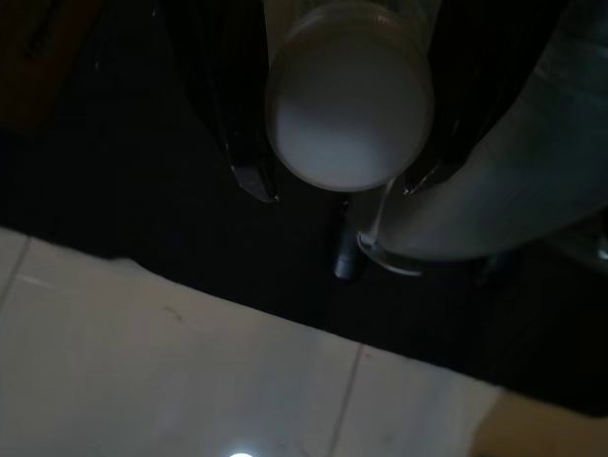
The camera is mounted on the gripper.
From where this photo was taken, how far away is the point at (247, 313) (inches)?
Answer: Seen from the camera, the point at (247, 313) lies at a depth of 21.9 in.
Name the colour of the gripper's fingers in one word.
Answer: Black
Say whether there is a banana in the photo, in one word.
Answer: No
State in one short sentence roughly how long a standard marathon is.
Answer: A standard marathon is about 42 kilometres long.
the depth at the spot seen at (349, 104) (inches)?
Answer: Measured from the camera, the spot seen at (349, 104) is 3.0 in away.
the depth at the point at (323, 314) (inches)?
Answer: The distance from the camera to the point at (323, 314) is 22.7 in.
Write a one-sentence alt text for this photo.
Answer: A dim view of a gripper's two jaws around a round, whitish object above a dark surface, with pale tiles below.
